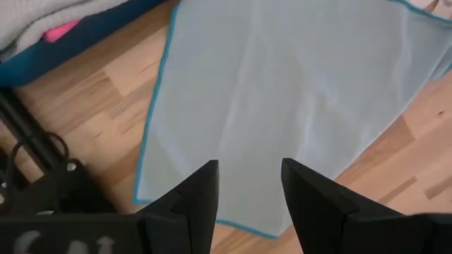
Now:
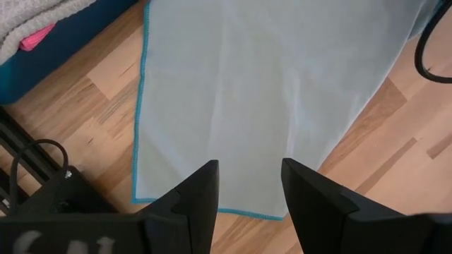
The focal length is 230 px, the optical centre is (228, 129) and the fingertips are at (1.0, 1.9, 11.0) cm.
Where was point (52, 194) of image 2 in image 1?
[54, 186]
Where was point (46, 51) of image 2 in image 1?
[67, 42]
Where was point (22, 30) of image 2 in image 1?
[49, 21]
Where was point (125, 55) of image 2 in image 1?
[146, 53]
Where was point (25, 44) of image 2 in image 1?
[49, 35]
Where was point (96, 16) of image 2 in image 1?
[122, 12]
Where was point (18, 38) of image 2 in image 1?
[42, 28]
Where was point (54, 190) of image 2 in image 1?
[56, 181]
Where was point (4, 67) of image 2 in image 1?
[23, 54]
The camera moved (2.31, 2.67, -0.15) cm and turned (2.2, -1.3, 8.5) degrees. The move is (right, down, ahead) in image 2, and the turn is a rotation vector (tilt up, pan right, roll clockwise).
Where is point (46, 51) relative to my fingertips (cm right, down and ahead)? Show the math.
Match in image 1: (67, 42)
Lens distortion: small
Corrected for the turn = (67, 42) rotated by (-2.2, 1.3, -8.5) degrees = (66, 77)
Disparity in y = 77 − 51 = 26 px
Pixels from centre = 77 − 129 = -52 px
Depth = (focal length × move down − pixels from centre × move ahead) ÷ disparity = (230 × 2.67 − (-52) × (-0.15)) ÷ 26 = (614.1 − 7.8) ÷ 26 = 606.3 ÷ 26 = 23.3 cm
Right of the camera ≈ -18.7 cm
Down from the camera ≈ -8.0 cm
Offset = (right, down, depth) − fingertips = (-18.7, -8.0, 23.3) − (1.0, 1.9, 11.0) = (-19.7, -9.9, 12.3) cm
Between the fingers? no
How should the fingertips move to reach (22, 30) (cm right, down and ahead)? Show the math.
Match in image 1: (49, 21)
Lens distortion: small
Corrected for the turn = (49, 21) rotated by (-2.2, 1.3, -8.5) degrees = (47, 60)
Disparity in y = 60 − 30 = 30 px
Pixels from centre = 60 − 129 = -69 px
Depth = (focal length × move down − pixels from centre × move ahead) ÷ disparity = (230 × 2.67 − (-69) × (-0.15)) ÷ 30 = (614.1 − 10.35) ÷ 30 = 603.75 ÷ 30 = 20.1 cm
Right of the camera ≈ -18.2 cm
Down from the camera ≈ -8.8 cm
Offset = (right, down, depth) − fingertips = (-18.2, -8.8, 20.1) − (1.0, 1.9, 11.0) = (-19.2, -10.7, 9.1) cm
Between the fingers? no
